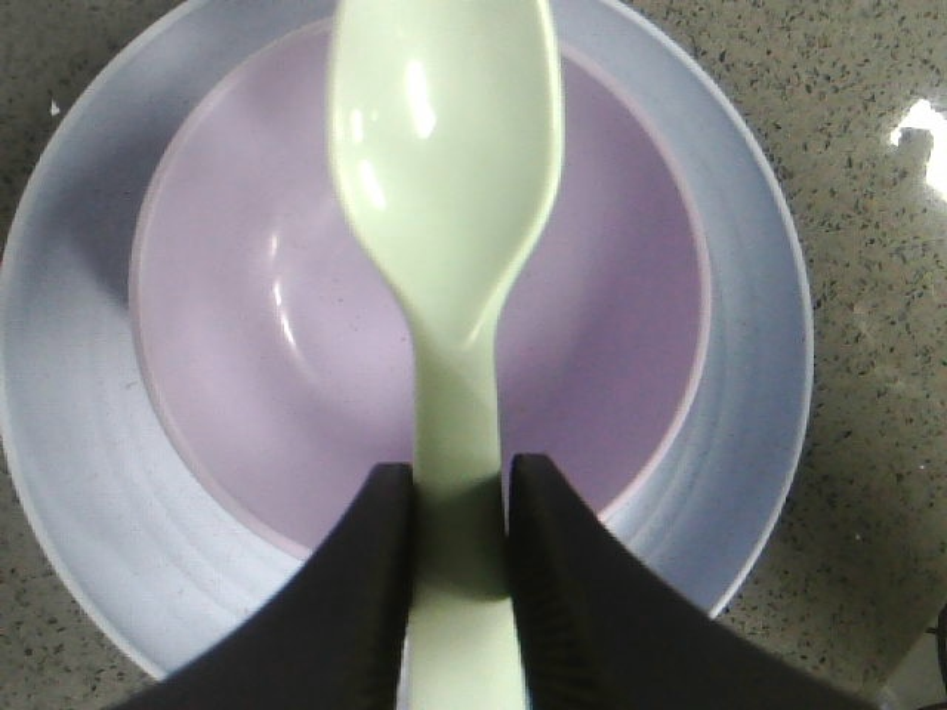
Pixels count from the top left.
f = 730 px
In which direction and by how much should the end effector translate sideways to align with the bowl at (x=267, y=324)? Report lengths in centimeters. Approximately 5.5 cm to the left.
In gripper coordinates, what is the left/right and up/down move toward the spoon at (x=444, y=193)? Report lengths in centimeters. Shift 0.3 cm to the left and 4.7 cm up.
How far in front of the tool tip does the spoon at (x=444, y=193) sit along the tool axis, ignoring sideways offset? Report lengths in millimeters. Estimated 25 mm.
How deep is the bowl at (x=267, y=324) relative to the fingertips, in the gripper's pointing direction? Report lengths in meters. The bowl at (x=267, y=324): 0.098 m.
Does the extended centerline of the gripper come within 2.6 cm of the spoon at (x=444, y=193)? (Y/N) N
